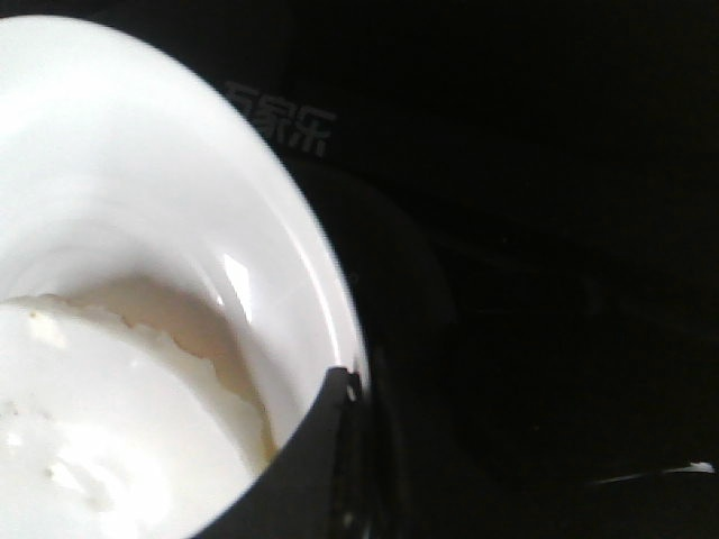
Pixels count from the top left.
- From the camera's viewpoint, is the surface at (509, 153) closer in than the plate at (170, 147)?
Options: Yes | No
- No
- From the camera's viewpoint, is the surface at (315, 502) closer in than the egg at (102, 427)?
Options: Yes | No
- Yes
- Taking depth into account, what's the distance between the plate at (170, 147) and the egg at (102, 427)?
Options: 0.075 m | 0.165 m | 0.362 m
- 0.075 m
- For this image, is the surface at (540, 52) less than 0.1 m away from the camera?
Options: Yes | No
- No
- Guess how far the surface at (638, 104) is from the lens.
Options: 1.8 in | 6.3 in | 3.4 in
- 6.3 in
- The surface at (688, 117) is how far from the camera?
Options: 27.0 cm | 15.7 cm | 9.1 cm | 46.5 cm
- 15.7 cm
